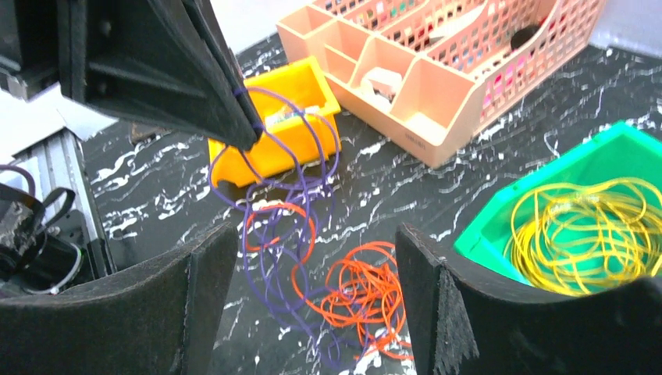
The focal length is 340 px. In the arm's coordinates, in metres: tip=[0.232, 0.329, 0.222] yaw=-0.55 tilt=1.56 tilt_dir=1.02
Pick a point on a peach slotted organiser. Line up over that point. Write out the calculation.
Peach slotted organiser: at (357, 33)
Where the gripper would land: (367, 351)
Error right in the image ≈ 0.029 m (as if seen from straight overhead; perspective puts the point's pixel left of the landing spot)
Error up in the image ≈ 0.384 m
Image right, in the arm's axes = (cos(yaw), sin(yaw)) = (cos(-0.55), sin(-0.55)) = (0.853, -0.523)
Image up, in the arm's axes = (-sin(yaw), cos(yaw)) = (0.523, 0.853)
Move = error right × image right + error up × image up = 0.029 × (0.853, -0.523) + 0.384 × (0.523, 0.853) = (0.226, 0.312) m
Target = tip + move = (0.232, 0.329) + (0.226, 0.312) = (0.458, 0.641) m
Length of the move = √(0.226² + 0.312²) = 0.385 m
Lined up to begin with (within 0.02 m)? 0.385 ≥ 0.02, so no
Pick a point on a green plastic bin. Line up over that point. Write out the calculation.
Green plastic bin: at (621, 154)
Where the gripper would land: (367, 351)
Error right in the image ≈ 0.249 m
Error up in the image ≈ 0.133 m
Image right, in the arm's axes = (cos(yaw), sin(yaw)) = (cos(-0.55), sin(-0.55)) = (0.853, -0.523)
Image up, in the arm's axes = (-sin(yaw), cos(yaw)) = (0.523, 0.853)
Move = error right × image right + error up × image up = 0.249 × (0.853, -0.523) + 0.133 × (0.523, 0.853) = (0.282, -0.017) m
Target = tip + move = (0.232, 0.329) + (0.282, -0.017) = (0.514, 0.312) m
Length of the move = √(0.282² + (-0.017)²) = 0.283 m
Lined up to begin with (within 0.02 m)? 0.283 ≥ 0.02, so no
